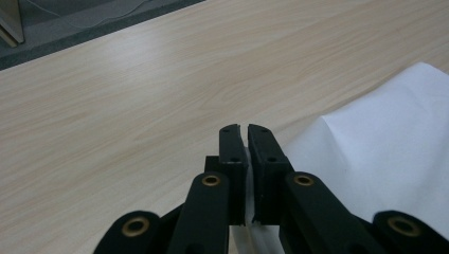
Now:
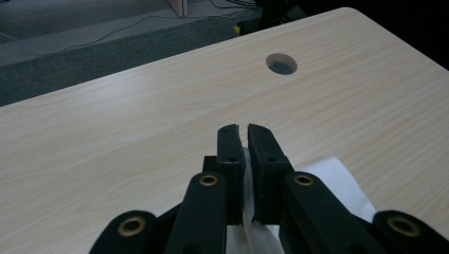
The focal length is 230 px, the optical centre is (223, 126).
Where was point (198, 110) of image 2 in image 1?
[287, 29]
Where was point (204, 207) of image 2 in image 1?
on the gripper
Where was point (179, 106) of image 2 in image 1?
[268, 26]
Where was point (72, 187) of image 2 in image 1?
[192, 91]
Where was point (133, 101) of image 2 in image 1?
[225, 24]
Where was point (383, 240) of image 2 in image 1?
on the gripper
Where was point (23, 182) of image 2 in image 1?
[150, 88]
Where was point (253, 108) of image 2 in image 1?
[338, 26]
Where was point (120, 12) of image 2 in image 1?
out of view
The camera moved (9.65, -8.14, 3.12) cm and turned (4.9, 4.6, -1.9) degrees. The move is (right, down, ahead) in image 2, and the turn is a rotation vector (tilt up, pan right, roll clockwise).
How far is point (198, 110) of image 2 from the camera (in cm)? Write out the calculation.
Same point in image 1: (287, 29)
Lens distortion: small
Corrected for the turn = (287, 29) rotated by (-4.9, -4.6, 1.9) degrees = (269, 55)
Disparity in x = 269 - 198 = 71 px
Pixels from centre = 269 - 223 = 46 px
Depth = (focal length * move right - pixels from centre * move ahead) / disparity = (230 * 9.65 - 46 * 3.12) / 71 = (2219.5 - 143.52) / 71 = 2075.98 / 71 = 29.2 cm
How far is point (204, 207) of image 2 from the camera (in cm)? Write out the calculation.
Same point in image 1: it moves with the camera, so can't triangulate
Depth: about 6.0 cm
